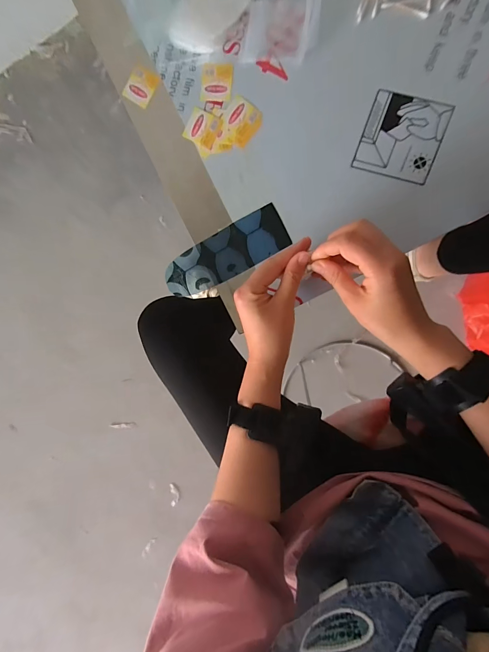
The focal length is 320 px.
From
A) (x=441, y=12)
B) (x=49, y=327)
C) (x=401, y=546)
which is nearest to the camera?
(x=401, y=546)

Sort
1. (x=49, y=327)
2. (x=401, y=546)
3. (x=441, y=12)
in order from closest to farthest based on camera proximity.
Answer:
(x=401, y=546)
(x=441, y=12)
(x=49, y=327)

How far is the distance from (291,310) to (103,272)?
81.5cm

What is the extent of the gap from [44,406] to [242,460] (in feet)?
3.094

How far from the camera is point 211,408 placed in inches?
16.70

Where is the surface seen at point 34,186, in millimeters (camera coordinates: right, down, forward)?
(-618, -408, 927)

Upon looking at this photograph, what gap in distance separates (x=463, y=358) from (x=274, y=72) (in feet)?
1.282

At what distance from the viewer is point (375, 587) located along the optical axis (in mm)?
223

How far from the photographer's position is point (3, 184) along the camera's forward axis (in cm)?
92.3

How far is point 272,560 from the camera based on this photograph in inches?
11.60

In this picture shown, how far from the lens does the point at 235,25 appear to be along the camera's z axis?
0.387 meters

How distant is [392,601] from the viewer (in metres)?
0.211

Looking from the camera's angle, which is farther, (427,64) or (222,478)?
(427,64)

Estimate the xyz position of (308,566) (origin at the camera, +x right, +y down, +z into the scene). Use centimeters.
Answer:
(6.6, 25.0, 32.7)

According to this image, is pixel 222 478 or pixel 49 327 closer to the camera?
pixel 222 478

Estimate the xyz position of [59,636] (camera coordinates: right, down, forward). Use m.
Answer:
(-0.592, 0.994, 1.009)

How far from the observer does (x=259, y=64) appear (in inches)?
15.38

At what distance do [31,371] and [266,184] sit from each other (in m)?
0.973

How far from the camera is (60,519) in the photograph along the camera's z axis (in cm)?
100.5

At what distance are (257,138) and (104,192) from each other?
707 mm

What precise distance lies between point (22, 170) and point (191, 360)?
90.6cm

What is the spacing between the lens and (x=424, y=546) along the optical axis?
0.932 feet

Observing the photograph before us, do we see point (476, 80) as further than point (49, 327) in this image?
No
